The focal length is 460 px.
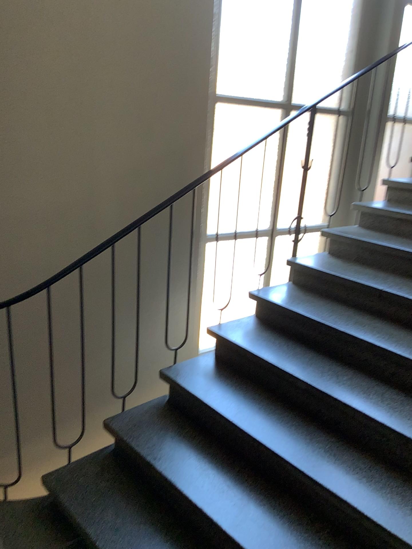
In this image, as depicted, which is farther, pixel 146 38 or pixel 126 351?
pixel 126 351

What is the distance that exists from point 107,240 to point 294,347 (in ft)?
3.62

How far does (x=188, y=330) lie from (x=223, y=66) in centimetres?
167

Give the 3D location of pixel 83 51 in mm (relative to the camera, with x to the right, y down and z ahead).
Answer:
(-546, -976, 2053)

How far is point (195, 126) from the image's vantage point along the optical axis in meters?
2.51

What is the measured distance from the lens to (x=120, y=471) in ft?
6.72

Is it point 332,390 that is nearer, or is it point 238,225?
point 332,390

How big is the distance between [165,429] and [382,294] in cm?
128

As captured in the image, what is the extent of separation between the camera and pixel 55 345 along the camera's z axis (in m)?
2.40

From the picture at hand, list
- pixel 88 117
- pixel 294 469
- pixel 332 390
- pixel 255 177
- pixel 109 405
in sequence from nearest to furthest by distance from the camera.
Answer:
pixel 294 469 → pixel 332 390 → pixel 88 117 → pixel 109 405 → pixel 255 177

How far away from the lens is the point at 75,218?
2.25m

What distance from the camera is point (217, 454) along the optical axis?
77.9 inches

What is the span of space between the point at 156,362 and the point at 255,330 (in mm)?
664

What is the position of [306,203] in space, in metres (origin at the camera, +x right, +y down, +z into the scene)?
(0.77, -0.49, 3.46)

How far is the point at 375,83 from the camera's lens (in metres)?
3.37

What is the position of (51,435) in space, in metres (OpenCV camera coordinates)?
(-0.83, 0.91, 2.48)

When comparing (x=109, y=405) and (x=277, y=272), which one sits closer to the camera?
(x=109, y=405)

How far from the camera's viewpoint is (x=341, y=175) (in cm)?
361

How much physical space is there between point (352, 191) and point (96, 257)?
2204 mm

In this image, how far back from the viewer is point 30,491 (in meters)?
2.49

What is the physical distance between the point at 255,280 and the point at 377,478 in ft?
5.74

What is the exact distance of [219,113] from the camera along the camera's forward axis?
2.87 meters

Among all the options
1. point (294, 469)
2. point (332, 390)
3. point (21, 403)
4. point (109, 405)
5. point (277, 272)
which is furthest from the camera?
point (277, 272)
